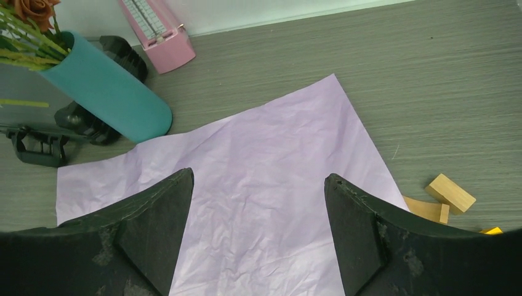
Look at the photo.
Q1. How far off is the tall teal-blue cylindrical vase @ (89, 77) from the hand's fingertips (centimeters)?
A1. 34.0 cm

